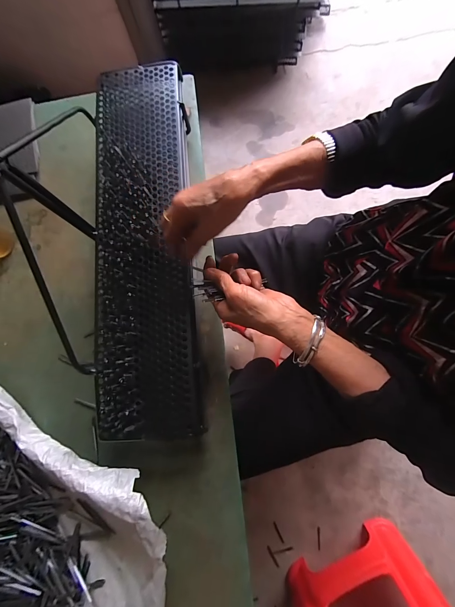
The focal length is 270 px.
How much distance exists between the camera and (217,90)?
1.351m

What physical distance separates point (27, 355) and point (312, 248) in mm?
520

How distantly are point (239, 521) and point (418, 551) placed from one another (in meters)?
0.931

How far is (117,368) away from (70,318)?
0.165 m

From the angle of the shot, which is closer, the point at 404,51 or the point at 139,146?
the point at 139,146

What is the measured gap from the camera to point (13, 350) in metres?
0.458

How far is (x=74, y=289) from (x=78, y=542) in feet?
1.276

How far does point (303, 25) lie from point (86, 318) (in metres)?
1.396

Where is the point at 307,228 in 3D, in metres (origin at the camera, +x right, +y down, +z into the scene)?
(0.153, -0.144, 0.512)

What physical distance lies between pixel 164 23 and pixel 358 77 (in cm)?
89.0

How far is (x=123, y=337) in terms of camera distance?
373 mm

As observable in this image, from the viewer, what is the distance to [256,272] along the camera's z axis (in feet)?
1.143

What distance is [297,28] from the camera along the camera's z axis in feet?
3.541

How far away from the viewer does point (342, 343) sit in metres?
0.305

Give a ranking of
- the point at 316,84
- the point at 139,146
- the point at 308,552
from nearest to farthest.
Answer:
the point at 139,146 → the point at 308,552 → the point at 316,84

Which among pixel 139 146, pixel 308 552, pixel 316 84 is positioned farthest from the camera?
pixel 316 84

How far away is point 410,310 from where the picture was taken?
0.282 m

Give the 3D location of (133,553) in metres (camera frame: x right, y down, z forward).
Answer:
(-0.133, 0.351, 0.375)

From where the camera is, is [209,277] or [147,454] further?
[147,454]

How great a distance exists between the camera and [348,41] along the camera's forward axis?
1316 mm

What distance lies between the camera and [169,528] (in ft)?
1.288

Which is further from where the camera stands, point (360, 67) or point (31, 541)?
point (360, 67)

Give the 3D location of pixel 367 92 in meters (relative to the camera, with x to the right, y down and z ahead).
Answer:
(0.644, -0.970, 1.228)
